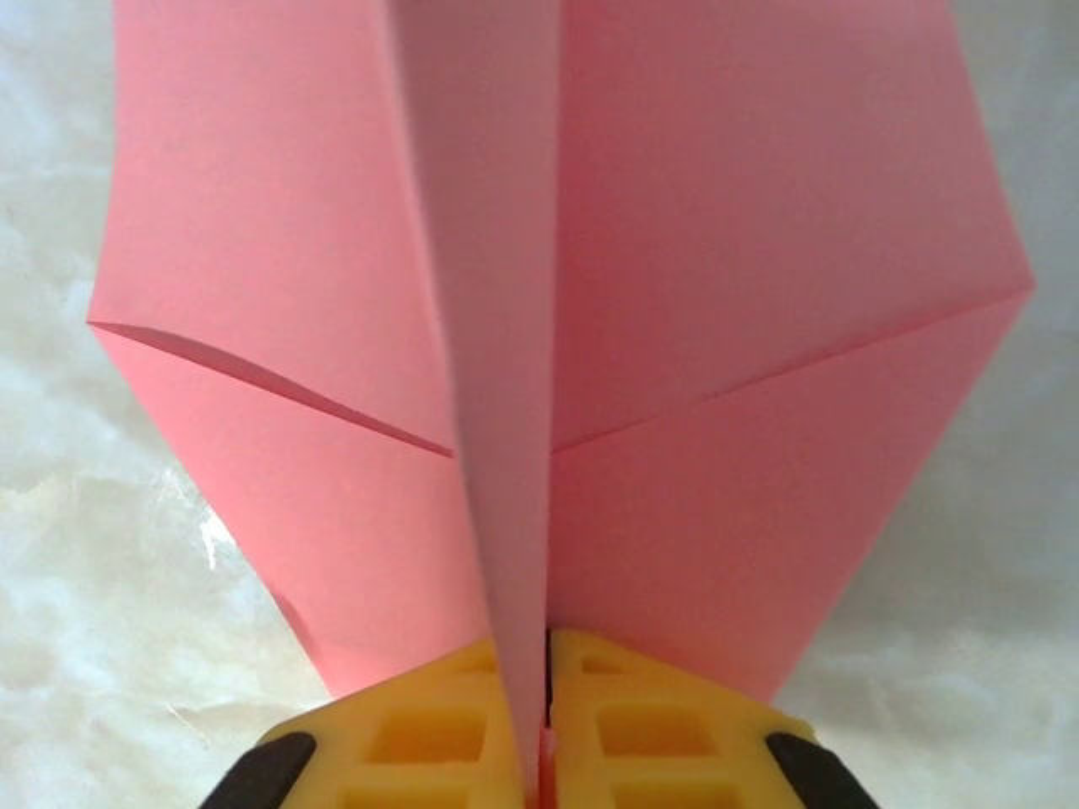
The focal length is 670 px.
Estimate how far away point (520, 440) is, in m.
0.08
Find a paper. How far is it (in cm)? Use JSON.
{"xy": [658, 278], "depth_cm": 7.4}
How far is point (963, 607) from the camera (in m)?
0.09
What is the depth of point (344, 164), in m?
0.07
